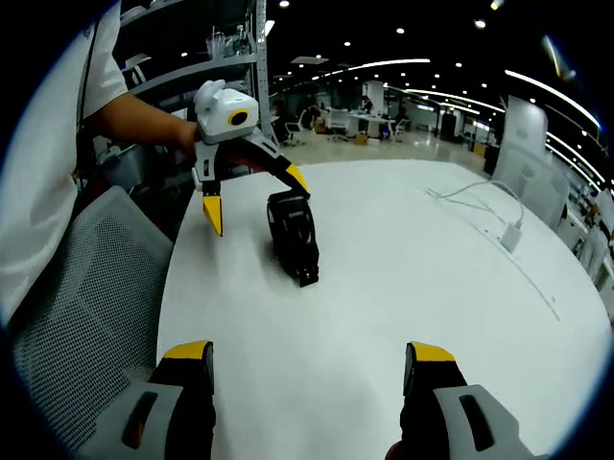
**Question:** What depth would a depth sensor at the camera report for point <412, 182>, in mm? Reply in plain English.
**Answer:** I'd estimate 469 mm.

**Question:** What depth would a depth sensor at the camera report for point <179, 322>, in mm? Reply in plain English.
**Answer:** I'd estimate 195 mm.

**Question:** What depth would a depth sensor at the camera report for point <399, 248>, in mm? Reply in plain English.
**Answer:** I'd estimate 275 mm.

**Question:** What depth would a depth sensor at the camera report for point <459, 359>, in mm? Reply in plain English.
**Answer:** I'd estimate 137 mm.

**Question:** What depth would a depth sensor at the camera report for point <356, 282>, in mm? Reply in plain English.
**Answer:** I'd estimate 237 mm.

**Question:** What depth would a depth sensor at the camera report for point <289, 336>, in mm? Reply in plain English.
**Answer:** I'd estimate 179 mm.

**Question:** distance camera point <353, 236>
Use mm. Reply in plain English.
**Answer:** The depth is 312 mm.

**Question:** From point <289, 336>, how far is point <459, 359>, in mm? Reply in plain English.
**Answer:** Around 176 mm.

